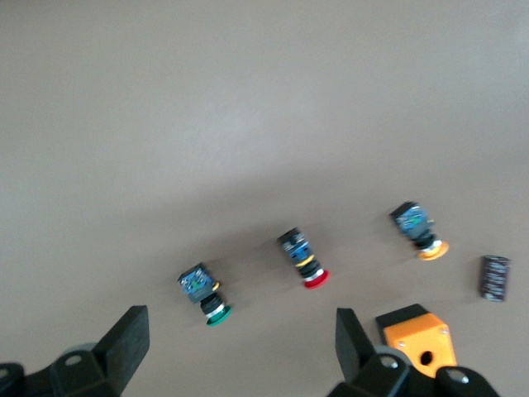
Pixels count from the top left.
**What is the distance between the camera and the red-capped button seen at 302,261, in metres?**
Maybe 0.415 metres.

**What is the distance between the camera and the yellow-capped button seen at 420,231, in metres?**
Maybe 0.434 metres.

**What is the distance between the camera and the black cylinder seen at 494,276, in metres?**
Maybe 0.456 metres.

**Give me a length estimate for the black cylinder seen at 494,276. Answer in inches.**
About 2.6 inches, I think.

